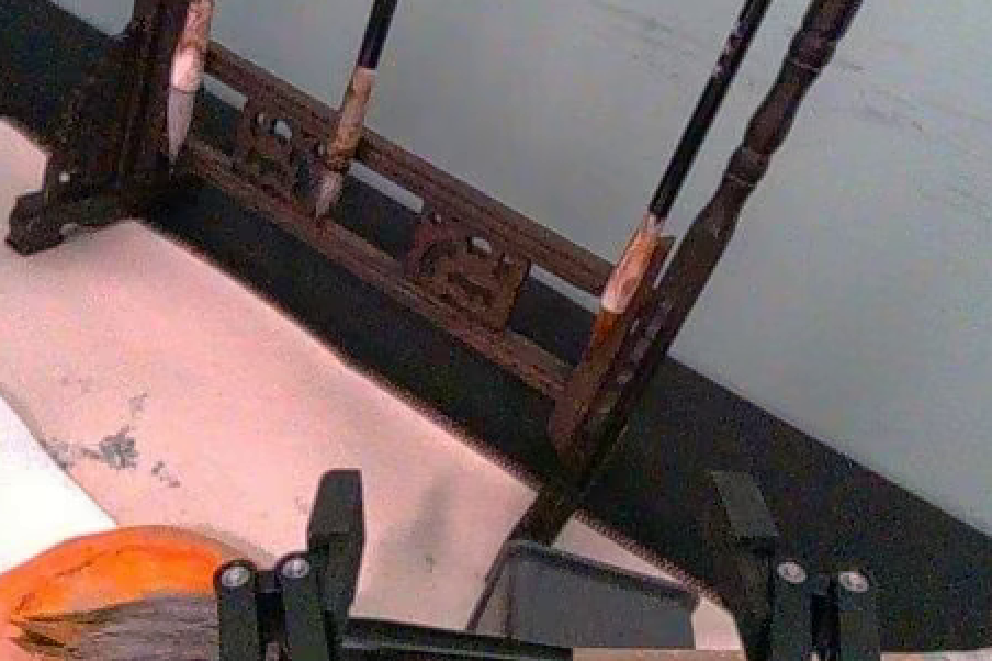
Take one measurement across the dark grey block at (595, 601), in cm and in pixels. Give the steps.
True size ≈ 6.2 cm
Edge pixels: (488, 586), (693, 615)
Apparent size = √((693 − 488)² + (615 − 586)²) = 207 px
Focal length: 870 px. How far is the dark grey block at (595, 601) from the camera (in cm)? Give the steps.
Depth = focal length × true size ÷ apparent size = 870 × 6.2 ÷ 207 = 26.1 cm
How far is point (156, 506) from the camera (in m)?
0.290
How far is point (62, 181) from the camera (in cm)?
38.0
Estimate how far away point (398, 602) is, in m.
0.288
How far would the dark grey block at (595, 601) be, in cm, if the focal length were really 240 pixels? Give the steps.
Depth = focal length × true size ÷ apparent size = 240 × 6.2 ÷ 207 = 7.2 cm
